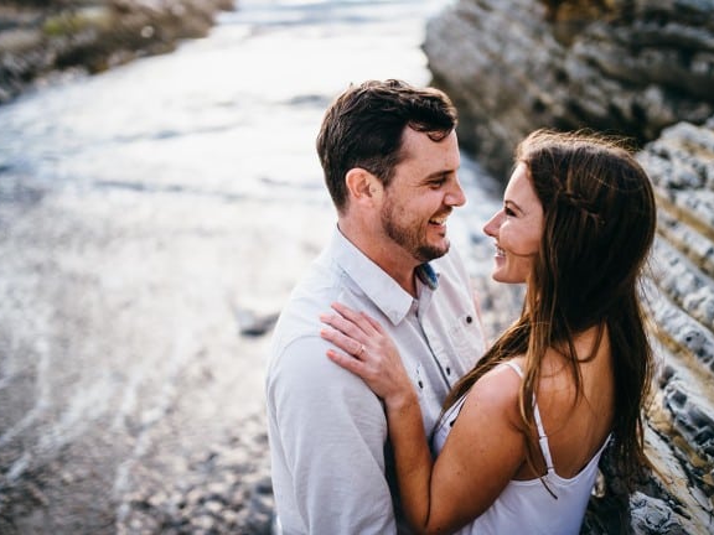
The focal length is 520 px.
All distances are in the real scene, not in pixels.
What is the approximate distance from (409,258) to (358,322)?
0.53 metres

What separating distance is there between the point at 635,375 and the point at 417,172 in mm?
1219

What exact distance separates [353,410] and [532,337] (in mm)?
717

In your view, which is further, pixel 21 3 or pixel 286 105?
pixel 21 3

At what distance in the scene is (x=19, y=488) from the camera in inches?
162

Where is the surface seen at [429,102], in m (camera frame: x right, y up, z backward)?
(0.32, 0.73, -2.30)

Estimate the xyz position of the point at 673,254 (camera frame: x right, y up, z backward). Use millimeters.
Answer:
(2234, 92, -3641)

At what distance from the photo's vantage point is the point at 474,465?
6.15ft

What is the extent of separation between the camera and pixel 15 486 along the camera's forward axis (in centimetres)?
413

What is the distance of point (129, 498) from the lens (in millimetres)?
3979

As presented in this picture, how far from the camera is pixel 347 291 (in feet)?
7.29

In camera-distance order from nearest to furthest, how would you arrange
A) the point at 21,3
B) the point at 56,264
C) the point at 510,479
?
the point at 510,479 < the point at 56,264 < the point at 21,3

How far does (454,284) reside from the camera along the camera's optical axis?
9.08 ft

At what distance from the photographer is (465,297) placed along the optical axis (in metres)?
2.78

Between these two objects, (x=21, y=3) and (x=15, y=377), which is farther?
(x=21, y=3)

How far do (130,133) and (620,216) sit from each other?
12916mm

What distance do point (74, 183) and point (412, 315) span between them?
951 cm

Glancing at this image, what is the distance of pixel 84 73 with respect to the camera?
18080 mm

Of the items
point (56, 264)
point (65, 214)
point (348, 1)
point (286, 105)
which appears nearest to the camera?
point (56, 264)

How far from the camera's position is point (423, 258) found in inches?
96.9

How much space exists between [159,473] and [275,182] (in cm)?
681

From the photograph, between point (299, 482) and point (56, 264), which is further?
point (56, 264)

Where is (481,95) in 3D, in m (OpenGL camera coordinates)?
(2.33, 3.21, -9.72)
